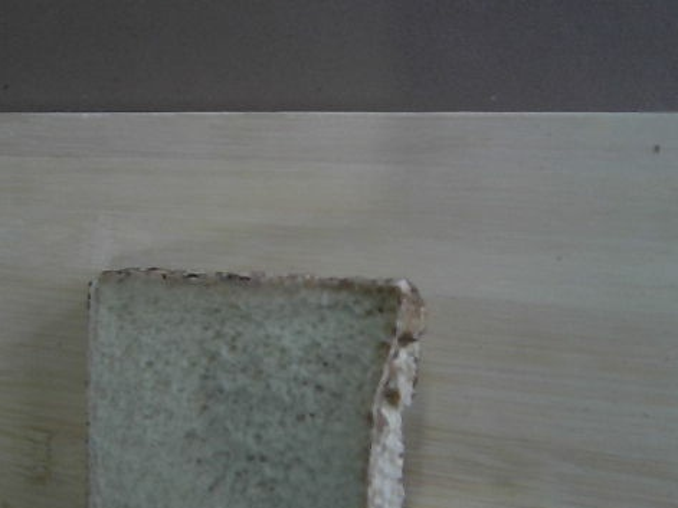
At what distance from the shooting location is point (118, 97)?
24.0 centimetres

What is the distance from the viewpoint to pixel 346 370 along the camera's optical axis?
15.0 cm

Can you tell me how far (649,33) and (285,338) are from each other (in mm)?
143

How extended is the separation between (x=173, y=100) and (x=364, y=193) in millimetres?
81

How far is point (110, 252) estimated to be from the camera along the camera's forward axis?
8.91 inches

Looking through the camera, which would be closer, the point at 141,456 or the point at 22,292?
the point at 141,456

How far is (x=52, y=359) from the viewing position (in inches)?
9.01

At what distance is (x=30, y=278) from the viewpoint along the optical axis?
232 millimetres

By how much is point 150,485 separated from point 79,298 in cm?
9.4

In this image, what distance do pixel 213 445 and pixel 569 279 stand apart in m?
0.109

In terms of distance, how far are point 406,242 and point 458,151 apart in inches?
1.23

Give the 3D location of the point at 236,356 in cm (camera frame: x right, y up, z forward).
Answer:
(-2.4, -2.4, 15.5)

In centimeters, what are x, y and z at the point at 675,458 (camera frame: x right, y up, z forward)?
(9.1, -5.6, 18.5)

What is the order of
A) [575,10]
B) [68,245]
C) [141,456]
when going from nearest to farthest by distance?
[141,456] < [575,10] < [68,245]

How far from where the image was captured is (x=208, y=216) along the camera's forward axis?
0.720 feet

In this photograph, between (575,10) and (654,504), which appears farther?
(575,10)

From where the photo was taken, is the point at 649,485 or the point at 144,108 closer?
the point at 649,485

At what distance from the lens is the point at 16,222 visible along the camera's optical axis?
0.770ft

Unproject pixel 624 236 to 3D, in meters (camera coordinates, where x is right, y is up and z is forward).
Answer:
(0.079, 0.005, 0.191)

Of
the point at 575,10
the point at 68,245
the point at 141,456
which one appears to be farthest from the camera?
the point at 68,245

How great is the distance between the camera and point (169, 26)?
0.237m

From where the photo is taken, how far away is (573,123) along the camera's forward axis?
19.7cm

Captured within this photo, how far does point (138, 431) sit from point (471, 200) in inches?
4.48
